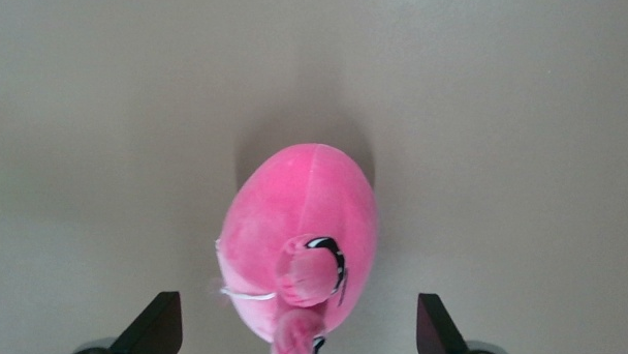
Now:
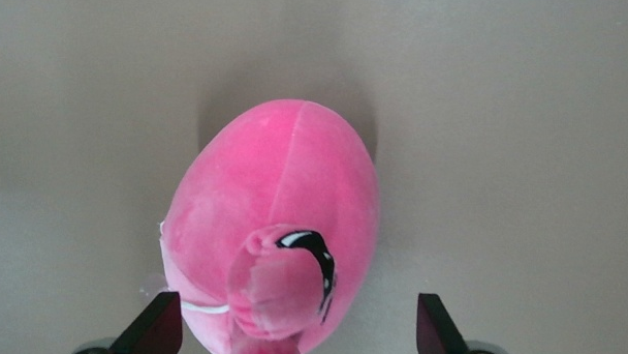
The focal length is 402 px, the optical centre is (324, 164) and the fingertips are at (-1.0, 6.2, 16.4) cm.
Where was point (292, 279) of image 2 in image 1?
[317, 267]
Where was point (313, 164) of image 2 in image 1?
[326, 191]
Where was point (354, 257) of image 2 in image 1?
[360, 256]
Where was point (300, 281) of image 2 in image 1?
[322, 267]
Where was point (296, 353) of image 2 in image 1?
[323, 323]
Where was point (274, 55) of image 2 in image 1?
[292, 108]
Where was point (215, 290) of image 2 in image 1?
[263, 283]
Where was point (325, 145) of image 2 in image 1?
[335, 177]
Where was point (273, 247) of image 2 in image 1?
[303, 248]
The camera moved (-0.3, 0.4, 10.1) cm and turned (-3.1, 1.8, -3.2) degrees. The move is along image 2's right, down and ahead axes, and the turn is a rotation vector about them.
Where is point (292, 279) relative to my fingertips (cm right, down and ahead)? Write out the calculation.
Same point in image 1: (317, 267)
Lens distortion: small
Corrected for the turn = (317, 267) rotated by (3.1, -1.8, 3.2) degrees = (299, 243)
Disparity in y = 243 - 279 = -36 px
Pixels from centre = 243 - 164 = 79 px
Depth = (focal length * move down - pixels from centre * move ahead) / disparity = (402 * 0.4 - 79 * 10.1) / (-36) = (160.8 - 797.9) / (-36) = -637.1 / (-36) = 17.7 cm
Right of the camera = (x - centre x) * depth / focal length = (292 - 324) * 17.7 / 402 = -1.4 cm
Down from the camera = (y - centre y) * depth / focal length = (279 - 164) * 17.7 / 402 = 5.1 cm
Offset = (right, down, depth) - fingertips = (-1.4, 5.1, 17.7) - (-1.0, 6.2, 16.4) = (-0.4, -1.1, 1.3) cm
Between the fingers? maybe
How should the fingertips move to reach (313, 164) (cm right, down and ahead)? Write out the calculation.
Same point in image 1: (326, 191)
Lens distortion: small
Corrected for the turn = (326, 191) rotated by (3.1, -1.8, 3.2) degrees = (312, 169)
Disparity in y = 169 - 164 = 5 px, too small to triangulate
Depth by eye ≈ 24.3 cm
Right of the camera = (x - centre x) * depth / focal length = (313 - 324) * 24.3 / 402 = -0.7 cm
Down from the camera = (y - centre y) * depth / focal length = (164 - 164) * 24.3 / 402 = 0.0 cm
Offset = (right, down, depth) - fingertips = (-0.7, 0.0, 24.3) - (-1.0, 6.2, 16.4) = (0.3, -6.2, 7.9) cm
Between the fingers? no
